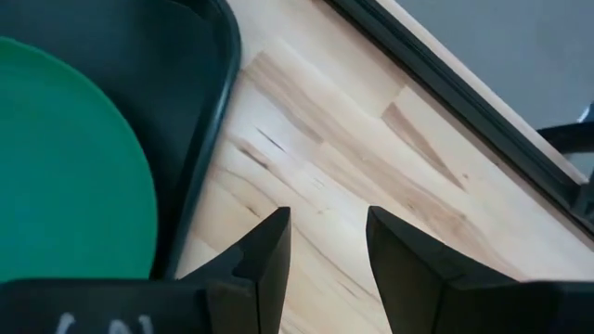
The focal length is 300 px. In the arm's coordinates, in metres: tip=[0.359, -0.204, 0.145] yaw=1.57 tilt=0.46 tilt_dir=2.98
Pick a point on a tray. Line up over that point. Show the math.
Tray: at (174, 107)
Spot straight below the gripper: (299, 205)
Gap right in the picture: about -0.107 m
Gap up in the picture: about 0.082 m
Picture right, in the arm's axes = (cos(yaw), sin(yaw)) = (cos(1.57), sin(1.57)) = (0.001, 1.000)
Picture up, in the arm's axes = (-sin(yaw), cos(yaw)) = (-1.000, 0.001)
Move = gap right * picture right + gap up * picture up = -0.107 * (0.001, 1.000) + 0.082 * (-1.000, 0.001) = (-0.082, -0.107) m
New position = tip + move = (0.359, -0.204) + (-0.082, -0.107) = (0.277, -0.311) m
Length of the move = sqrt((-0.082)^2 + (-0.107)^2) = 0.135 m
Lined up before moving (within 0.02 m)? 0.135 >= 0.02, so no
